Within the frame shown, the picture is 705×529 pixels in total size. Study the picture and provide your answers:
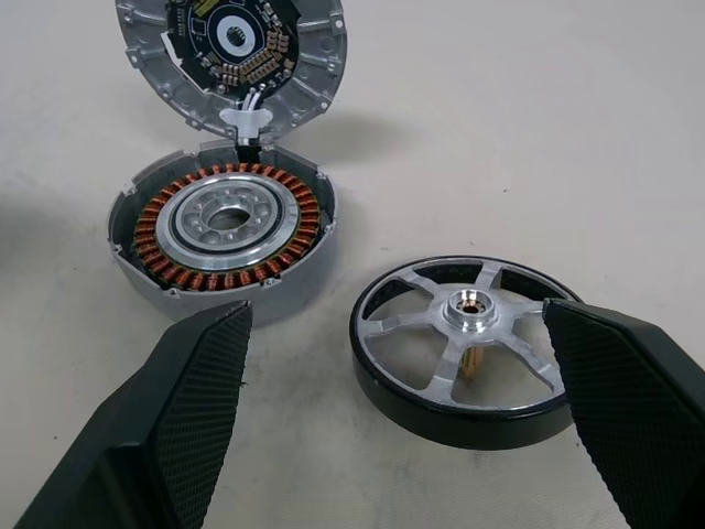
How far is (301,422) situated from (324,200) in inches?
3.73

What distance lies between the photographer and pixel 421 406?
0.126 meters

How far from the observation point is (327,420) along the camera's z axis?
14.9 cm

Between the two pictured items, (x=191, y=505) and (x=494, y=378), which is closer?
(x=191, y=505)

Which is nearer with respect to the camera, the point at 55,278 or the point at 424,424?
the point at 424,424

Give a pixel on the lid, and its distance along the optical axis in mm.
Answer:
(231, 55), 184 mm

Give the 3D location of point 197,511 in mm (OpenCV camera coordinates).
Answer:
(-24, 39, 69)

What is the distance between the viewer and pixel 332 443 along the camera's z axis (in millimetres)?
144

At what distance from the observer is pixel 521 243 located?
0.204 meters

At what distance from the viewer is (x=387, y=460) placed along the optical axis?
14.1 centimetres

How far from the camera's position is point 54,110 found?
10.73 inches

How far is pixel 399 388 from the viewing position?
13.0cm

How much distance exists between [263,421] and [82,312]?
92 millimetres

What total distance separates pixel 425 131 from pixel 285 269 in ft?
0.471

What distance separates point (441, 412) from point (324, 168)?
156 mm

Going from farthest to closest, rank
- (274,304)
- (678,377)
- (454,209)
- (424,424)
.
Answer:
(454,209) > (274,304) > (424,424) > (678,377)

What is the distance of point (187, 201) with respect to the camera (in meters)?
0.186

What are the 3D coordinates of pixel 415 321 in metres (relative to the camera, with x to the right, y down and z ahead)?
(0.022, 0.018, 0.149)
